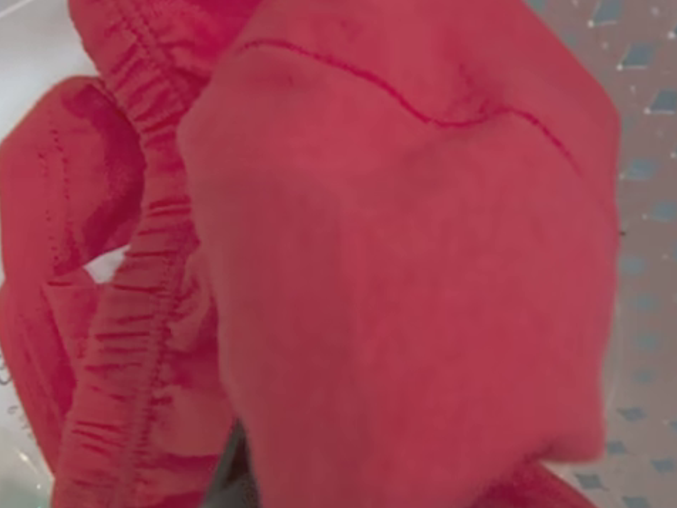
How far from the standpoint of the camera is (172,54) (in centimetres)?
12.8

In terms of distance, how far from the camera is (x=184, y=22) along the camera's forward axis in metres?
0.129

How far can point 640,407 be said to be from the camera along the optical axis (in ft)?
0.533

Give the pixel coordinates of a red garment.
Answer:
(403, 232)

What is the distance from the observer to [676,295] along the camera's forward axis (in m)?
0.158

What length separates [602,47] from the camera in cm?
14.9

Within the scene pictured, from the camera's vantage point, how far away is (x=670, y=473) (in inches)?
5.81
